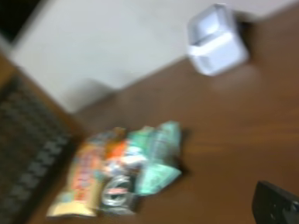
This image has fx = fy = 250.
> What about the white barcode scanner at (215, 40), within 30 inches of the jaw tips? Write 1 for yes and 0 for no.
1
